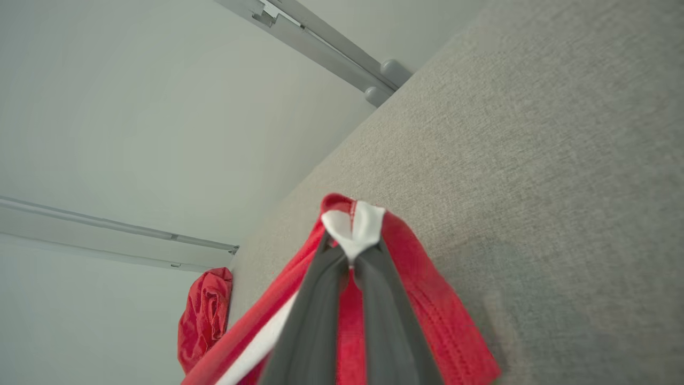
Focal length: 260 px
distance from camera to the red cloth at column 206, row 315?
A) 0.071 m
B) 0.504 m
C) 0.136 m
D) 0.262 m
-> B
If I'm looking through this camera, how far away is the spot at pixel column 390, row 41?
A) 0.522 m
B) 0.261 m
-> A
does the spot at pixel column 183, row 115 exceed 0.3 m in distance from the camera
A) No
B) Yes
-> B
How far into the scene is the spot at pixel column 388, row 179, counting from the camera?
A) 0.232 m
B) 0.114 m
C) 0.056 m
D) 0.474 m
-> A
